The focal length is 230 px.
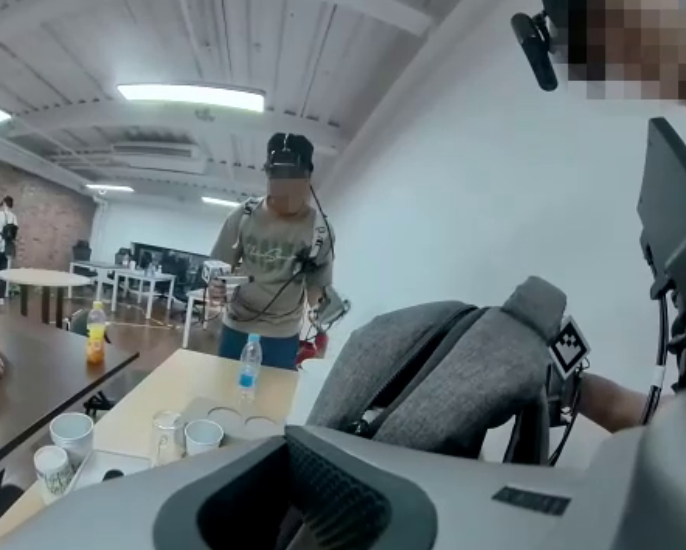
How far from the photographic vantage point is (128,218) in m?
3.85

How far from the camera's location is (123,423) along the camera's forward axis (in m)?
0.31

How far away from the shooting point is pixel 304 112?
8.187 feet

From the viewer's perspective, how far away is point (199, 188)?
426.2 cm

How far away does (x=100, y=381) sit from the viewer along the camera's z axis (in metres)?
0.42

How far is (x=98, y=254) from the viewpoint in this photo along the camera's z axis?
11.968ft

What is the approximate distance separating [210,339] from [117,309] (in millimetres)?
2068

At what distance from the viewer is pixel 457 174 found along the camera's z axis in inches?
42.88

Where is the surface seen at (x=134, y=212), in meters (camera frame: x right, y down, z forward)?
(-4.457, -1.591, 3.885)

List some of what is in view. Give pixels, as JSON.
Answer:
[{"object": "bag", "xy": [447, 372]}]

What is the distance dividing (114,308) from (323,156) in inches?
166.40

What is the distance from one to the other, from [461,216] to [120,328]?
12.773 ft

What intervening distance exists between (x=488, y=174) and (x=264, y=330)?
113.9 cm

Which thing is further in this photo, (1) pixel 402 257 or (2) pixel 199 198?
(2) pixel 199 198

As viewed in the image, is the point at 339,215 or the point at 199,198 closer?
the point at 339,215

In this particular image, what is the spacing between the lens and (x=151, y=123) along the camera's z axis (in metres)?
1.98

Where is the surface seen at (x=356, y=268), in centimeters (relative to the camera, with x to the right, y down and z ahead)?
(10.8, -5.8, 194.7)

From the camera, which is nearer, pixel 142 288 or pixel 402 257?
pixel 402 257
